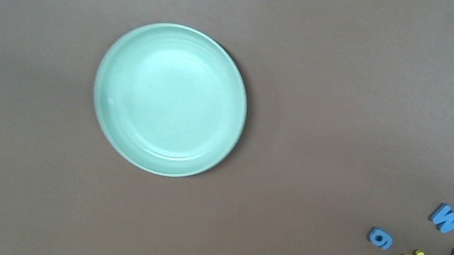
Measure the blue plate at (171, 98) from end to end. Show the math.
Physical size ≈ 20.1 cm
Endpoints: (94, 100), (246, 100)
Apparent size = 246 - 94 = 152 px
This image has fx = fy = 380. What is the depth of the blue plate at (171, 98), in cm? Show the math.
Distance = focal length · physical size / apparent size = 380 · 20.1 / 152 = 50.3 cm
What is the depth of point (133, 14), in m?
0.49
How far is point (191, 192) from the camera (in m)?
0.54
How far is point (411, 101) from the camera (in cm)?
50.3
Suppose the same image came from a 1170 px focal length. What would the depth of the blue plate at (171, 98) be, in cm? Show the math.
Distance = focal length · physical size / apparent size = 1170 · 20.1 / 152 = 154.7 cm
